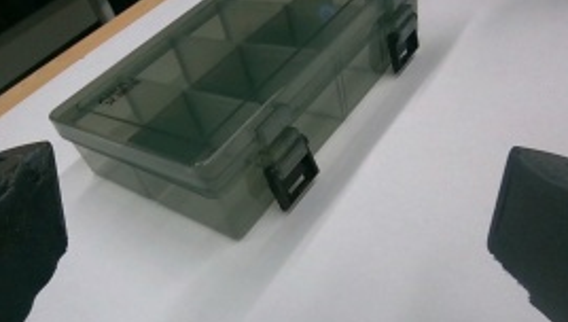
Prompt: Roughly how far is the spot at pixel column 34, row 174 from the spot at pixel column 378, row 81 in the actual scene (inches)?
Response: 9.1 inches

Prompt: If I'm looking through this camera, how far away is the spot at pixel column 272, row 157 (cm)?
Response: 20.0 centimeters

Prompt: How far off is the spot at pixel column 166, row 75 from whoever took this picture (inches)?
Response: 12.0 inches

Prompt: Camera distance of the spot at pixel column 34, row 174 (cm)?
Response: 8.0 centimeters

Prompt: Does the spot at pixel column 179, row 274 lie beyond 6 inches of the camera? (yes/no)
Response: yes

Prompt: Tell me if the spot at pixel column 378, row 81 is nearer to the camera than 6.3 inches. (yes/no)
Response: no

